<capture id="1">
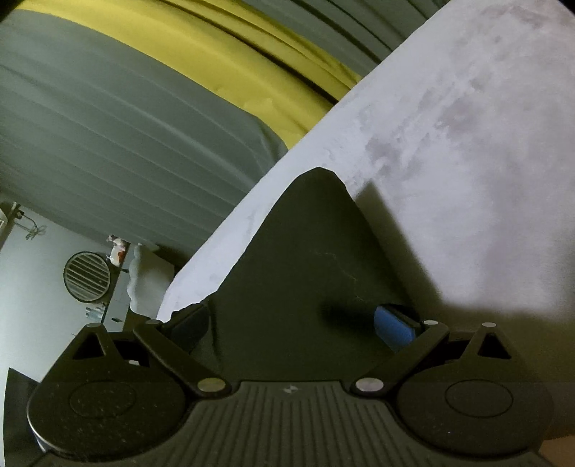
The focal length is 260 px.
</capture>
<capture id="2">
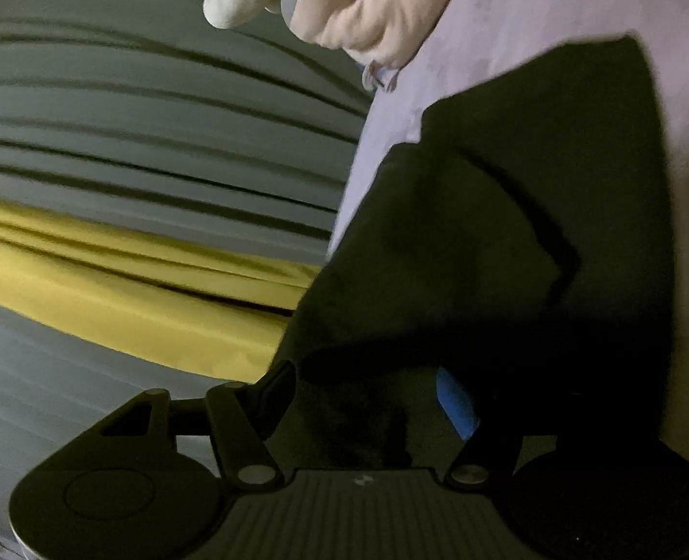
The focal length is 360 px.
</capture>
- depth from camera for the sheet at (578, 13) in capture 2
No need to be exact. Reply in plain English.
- 10 centimetres from the camera.
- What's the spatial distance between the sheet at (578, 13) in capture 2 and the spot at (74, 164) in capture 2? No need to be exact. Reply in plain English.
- Approximately 117 centimetres.
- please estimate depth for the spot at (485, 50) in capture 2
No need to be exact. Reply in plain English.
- The spot at (485, 50) in capture 2 sits about 17 centimetres away.
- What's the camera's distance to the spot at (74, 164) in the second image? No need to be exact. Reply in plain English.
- It's 81 centimetres away.
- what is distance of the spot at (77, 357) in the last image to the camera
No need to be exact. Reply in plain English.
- I'd say 90 centimetres.
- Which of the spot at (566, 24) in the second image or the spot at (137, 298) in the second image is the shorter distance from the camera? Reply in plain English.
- That would be the spot at (566, 24) in the second image.
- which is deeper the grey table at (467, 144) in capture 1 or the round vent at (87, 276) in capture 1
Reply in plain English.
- The round vent.
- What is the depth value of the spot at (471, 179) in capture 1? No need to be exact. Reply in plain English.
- 16 centimetres.
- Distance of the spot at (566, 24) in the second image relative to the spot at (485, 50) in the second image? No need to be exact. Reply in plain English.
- About 6 centimetres apart.
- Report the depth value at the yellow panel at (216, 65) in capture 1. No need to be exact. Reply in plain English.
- 80 centimetres, roughly.
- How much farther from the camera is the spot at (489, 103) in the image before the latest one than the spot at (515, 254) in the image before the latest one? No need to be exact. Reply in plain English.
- 4 centimetres.
